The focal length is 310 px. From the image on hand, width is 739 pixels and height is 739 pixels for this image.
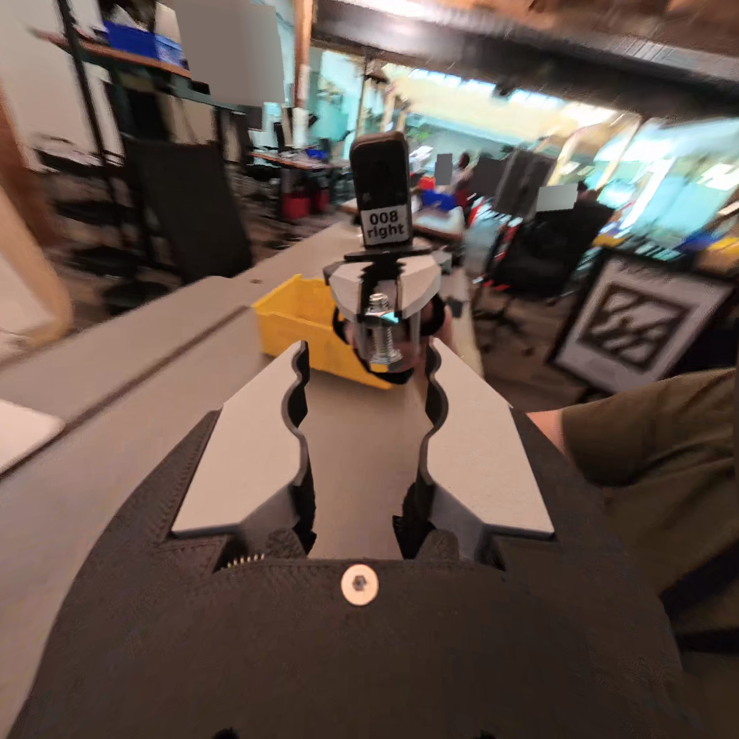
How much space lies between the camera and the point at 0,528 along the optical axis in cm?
29.9

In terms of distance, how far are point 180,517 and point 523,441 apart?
0.269 feet

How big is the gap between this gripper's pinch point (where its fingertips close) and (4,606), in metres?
0.38

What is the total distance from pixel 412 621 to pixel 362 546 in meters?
0.35

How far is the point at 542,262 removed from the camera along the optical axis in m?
2.08

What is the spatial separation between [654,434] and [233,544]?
1.368 ft

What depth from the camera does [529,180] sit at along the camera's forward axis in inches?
64.06

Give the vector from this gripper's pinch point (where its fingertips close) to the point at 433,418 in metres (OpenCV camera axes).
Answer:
(0.022, 0.031, -0.048)

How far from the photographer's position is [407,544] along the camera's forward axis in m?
0.36

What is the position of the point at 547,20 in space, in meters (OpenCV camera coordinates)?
(2.271, -4.452, 3.956)

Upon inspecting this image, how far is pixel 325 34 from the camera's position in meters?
4.84

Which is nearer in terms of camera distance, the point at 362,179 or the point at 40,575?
the point at 362,179

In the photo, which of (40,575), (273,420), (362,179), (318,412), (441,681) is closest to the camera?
(441,681)

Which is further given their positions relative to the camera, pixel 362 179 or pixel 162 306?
pixel 162 306

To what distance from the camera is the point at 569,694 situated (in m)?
0.04

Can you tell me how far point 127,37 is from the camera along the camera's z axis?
161.4 cm

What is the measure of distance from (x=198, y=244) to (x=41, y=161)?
1.73 meters

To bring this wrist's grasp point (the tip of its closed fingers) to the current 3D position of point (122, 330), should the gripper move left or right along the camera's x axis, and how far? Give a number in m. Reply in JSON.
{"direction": "left", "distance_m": 0.464}

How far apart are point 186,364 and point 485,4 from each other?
6.06 m

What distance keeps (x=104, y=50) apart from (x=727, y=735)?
112.31 inches

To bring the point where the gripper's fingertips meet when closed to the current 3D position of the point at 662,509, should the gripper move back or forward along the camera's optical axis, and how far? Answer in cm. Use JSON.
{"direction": "forward", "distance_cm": 15.6}

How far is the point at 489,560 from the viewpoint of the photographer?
0.06 meters

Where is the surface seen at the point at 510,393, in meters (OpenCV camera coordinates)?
(0.898, 0.153, 1.973)

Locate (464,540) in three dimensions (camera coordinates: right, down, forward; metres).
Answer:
(0.020, 0.037, 0.067)

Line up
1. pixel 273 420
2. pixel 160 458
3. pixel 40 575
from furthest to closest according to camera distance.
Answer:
pixel 160 458 > pixel 40 575 > pixel 273 420

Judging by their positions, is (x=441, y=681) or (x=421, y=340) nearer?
(x=441, y=681)

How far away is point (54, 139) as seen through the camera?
1.86 m
